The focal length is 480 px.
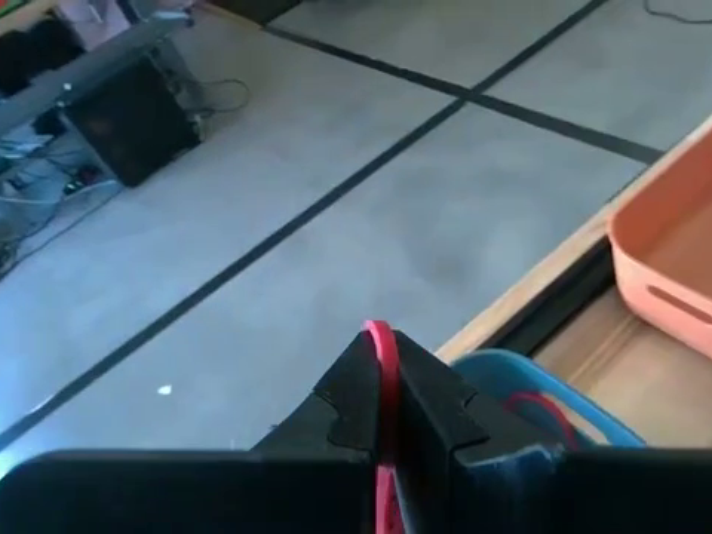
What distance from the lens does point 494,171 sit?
1682 millimetres

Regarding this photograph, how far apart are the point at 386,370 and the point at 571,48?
233.3 centimetres

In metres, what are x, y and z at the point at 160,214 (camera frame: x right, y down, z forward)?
(-0.903, -0.244, 2.190)

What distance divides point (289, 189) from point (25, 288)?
132.3cm

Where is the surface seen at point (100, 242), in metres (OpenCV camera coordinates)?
(-1.200, -0.115, 2.204)

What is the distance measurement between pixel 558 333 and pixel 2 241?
2991 mm

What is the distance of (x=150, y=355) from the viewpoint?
1.625m

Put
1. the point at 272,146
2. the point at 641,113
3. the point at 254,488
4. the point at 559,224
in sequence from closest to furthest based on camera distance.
the point at 254,488 → the point at 559,224 → the point at 641,113 → the point at 272,146

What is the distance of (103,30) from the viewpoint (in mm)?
2627

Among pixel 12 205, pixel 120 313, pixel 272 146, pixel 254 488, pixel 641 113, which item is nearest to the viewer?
pixel 254 488

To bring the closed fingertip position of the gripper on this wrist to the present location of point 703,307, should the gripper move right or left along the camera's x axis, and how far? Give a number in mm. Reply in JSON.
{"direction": "right", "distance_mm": 153}

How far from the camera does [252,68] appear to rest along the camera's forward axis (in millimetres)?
2976

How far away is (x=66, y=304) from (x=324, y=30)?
7.240 feet

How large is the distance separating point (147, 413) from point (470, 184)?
4.255 feet

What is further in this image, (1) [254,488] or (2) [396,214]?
(2) [396,214]

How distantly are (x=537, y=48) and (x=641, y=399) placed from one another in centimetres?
221.6

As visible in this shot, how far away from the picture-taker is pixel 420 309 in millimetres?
1399

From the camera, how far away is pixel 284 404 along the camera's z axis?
1.334m

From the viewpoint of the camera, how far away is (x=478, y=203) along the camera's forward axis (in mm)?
1602

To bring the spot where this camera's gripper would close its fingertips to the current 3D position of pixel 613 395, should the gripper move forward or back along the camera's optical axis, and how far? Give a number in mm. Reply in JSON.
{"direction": "forward", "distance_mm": 150}

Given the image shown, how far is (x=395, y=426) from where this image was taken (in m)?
0.087

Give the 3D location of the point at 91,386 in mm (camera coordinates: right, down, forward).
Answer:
(-914, 412, 1614)

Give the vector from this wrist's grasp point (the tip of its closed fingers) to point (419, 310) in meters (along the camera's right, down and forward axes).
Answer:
(0.174, 0.106, 1.287)

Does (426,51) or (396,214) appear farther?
(426,51)

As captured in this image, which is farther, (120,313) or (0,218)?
(0,218)

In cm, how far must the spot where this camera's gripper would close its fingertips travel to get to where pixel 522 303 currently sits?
20.6

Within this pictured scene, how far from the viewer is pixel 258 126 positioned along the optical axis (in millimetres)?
2454
